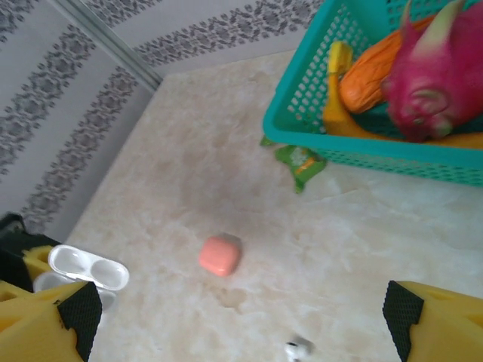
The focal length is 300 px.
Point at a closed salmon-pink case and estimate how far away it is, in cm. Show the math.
Location: (220, 256)
Endpoints: (212, 271), (227, 240)
Apparent size = √((227 − 212)² + (271 − 240)²) = 34 px
Actual size ≈ 4.4 cm
Depth = focal length × actual size ÷ apparent size = 300 × 4.4 ÷ 34 = 38.8 cm
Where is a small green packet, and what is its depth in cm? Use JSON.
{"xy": [302, 161], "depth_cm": 37.6}
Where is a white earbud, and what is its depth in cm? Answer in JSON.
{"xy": [299, 349], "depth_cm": 28.5}
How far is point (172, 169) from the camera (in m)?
0.580
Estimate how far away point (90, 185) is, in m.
0.772
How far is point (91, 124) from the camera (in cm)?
75.3
